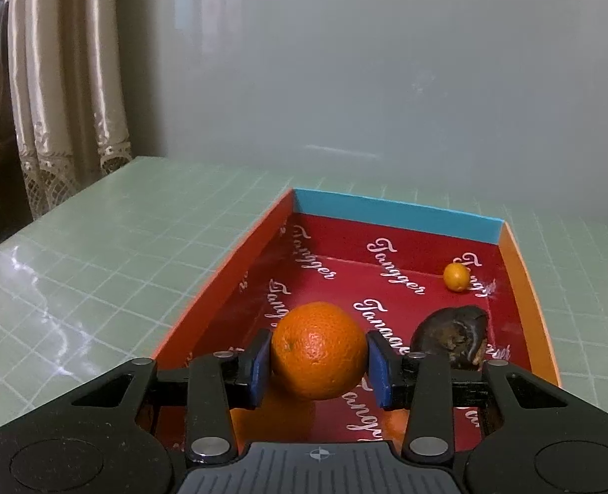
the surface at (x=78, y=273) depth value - 10.8 inches
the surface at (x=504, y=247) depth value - 9.2 inches
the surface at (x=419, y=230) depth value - 10.5 inches
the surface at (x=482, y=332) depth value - 7.2 inches
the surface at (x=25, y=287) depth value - 10.0 inches
